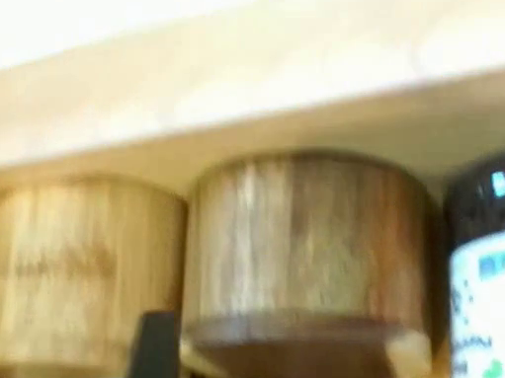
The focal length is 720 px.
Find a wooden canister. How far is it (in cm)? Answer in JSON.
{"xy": [304, 257], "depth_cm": 23.7}
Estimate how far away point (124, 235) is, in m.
0.27
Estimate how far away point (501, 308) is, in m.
0.24
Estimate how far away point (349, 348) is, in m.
0.24
